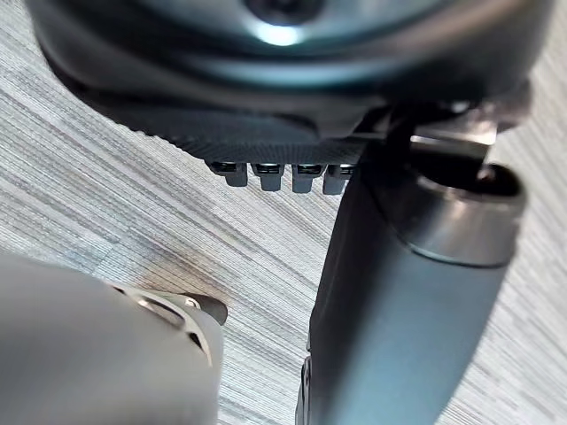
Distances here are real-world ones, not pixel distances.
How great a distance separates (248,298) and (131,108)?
510 mm

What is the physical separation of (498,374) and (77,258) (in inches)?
41.21

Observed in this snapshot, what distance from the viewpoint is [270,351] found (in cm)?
53.1

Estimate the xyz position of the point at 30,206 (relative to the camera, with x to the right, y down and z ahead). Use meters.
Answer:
(-0.437, -0.033, 0.431)

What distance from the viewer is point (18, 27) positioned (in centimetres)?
46.0

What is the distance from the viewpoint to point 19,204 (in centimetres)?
42.7

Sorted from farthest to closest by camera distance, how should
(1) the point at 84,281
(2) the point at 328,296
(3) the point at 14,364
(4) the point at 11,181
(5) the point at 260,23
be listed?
(4) the point at 11,181 → (1) the point at 84,281 → (3) the point at 14,364 → (2) the point at 328,296 → (5) the point at 260,23

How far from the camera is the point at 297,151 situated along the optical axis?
65mm

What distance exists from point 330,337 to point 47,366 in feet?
0.580

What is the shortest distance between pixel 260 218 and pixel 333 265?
512 millimetres

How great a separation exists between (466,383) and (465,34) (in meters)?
0.892

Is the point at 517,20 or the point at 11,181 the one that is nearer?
the point at 517,20

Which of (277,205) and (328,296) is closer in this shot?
(328,296)

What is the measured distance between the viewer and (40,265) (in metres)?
0.186

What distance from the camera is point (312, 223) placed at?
0.614 metres

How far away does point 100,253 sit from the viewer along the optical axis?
455 millimetres

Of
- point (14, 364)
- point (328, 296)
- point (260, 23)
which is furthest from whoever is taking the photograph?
point (14, 364)

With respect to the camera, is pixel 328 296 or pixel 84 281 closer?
pixel 328 296

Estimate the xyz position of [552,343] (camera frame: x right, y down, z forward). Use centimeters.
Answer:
(85.2, 38.8, 85.5)

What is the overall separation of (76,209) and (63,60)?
1.722 ft

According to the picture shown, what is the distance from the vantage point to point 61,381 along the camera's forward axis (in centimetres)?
14.7

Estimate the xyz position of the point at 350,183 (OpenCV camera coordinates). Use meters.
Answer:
(0.013, -0.010, 0.064)

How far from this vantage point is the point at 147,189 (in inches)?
19.64
